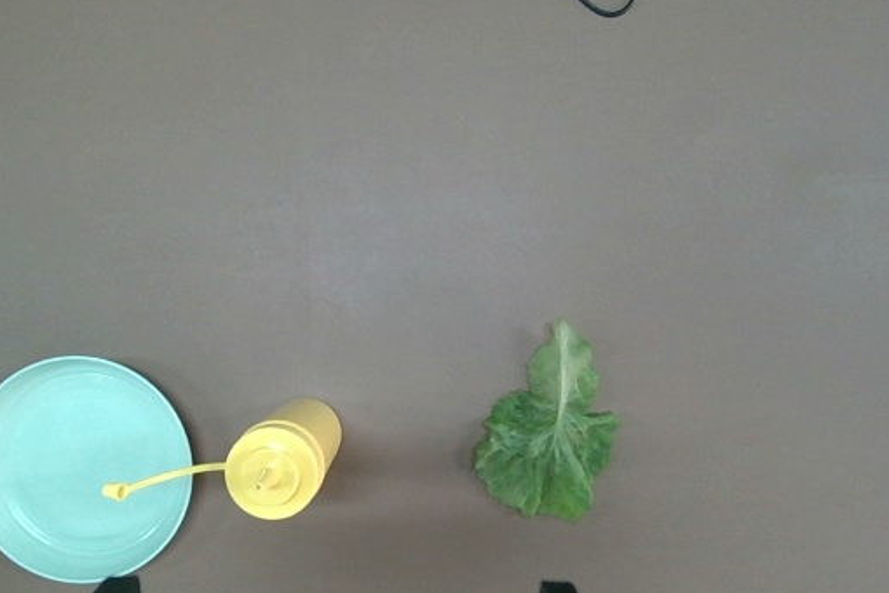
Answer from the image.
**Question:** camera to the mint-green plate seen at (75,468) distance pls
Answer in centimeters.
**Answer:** The depth is 59.6 cm.

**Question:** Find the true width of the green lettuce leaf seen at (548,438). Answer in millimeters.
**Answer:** roughly 107 mm

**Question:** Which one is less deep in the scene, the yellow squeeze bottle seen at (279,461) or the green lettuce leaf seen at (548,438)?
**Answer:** The yellow squeeze bottle sits closer.

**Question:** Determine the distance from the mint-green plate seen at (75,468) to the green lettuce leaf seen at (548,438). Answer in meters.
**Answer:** It's about 0.416 m.

